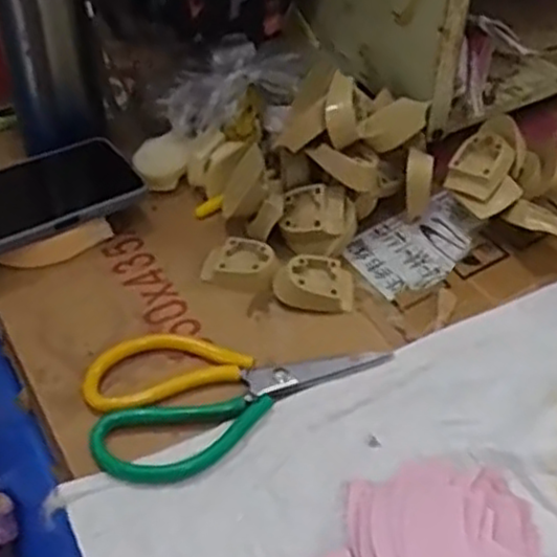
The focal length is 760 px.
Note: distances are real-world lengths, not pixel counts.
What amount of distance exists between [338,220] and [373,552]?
0.248 meters

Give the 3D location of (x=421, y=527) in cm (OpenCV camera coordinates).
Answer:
(7.7, 13.3, 40.4)

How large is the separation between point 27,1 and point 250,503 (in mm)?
380

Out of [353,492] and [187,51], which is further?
[187,51]

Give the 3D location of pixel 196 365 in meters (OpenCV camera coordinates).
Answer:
(-0.053, 0.057, 0.500)

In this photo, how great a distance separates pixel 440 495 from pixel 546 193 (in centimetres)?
27.6

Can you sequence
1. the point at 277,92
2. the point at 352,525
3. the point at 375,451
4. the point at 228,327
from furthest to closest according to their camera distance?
the point at 277,92
the point at 228,327
the point at 375,451
the point at 352,525

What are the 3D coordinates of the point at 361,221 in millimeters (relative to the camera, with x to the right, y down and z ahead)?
(64, -44, 585)

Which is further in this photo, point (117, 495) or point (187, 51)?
point (187, 51)

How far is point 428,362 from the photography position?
1.674 ft

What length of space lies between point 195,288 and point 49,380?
120 millimetres

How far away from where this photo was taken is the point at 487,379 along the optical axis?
1.636 feet

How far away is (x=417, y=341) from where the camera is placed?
0.521 metres

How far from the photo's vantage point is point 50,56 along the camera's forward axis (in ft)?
1.912

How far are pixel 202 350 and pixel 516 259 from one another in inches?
9.86

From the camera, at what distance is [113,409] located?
0.471m

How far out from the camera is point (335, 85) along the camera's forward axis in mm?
534

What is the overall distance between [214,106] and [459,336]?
0.899 ft

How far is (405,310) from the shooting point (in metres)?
0.541

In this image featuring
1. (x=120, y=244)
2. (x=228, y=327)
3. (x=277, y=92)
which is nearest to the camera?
(x=228, y=327)

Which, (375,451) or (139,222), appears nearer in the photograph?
(375,451)

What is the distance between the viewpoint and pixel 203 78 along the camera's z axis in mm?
637

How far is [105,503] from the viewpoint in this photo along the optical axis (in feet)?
1.429
